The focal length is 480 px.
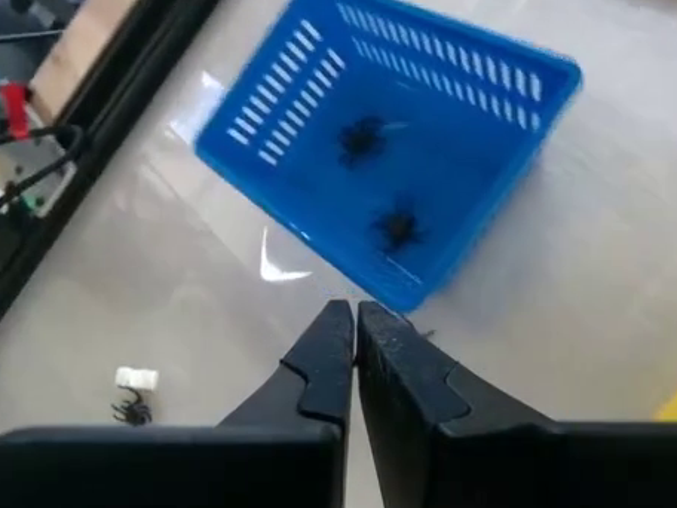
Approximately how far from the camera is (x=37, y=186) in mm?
368

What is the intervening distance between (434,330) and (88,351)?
24.6cm

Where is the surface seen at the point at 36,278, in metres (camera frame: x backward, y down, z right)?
(-0.381, 0.020, -0.248)

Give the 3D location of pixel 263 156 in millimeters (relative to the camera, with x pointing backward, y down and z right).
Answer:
(-284, -58, -45)

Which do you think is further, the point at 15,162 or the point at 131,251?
the point at 15,162

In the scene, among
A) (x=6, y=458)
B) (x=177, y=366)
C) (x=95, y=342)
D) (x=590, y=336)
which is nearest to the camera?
(x=6, y=458)

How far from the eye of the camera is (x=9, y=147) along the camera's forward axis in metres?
0.40

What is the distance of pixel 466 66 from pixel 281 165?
12.2cm

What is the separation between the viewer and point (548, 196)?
8.87 inches

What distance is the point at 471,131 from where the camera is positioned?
24.5 centimetres

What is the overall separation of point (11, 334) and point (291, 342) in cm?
26.6

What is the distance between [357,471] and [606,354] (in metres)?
0.12

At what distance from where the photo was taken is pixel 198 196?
32.4 cm

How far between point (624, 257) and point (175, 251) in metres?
0.26

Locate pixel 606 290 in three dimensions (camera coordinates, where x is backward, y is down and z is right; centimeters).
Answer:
(-20.6, 1.5, 11.2)

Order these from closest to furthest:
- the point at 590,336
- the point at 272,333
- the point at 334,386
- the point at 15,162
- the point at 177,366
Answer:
the point at 334,386 → the point at 590,336 → the point at 272,333 → the point at 177,366 → the point at 15,162

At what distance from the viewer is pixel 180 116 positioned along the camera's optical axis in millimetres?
354

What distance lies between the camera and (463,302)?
23.0 centimetres

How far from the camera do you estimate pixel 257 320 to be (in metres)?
0.28

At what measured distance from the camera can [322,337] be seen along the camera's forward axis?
0.09 meters

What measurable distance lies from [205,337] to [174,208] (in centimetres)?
9.8

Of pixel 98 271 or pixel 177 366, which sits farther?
pixel 98 271
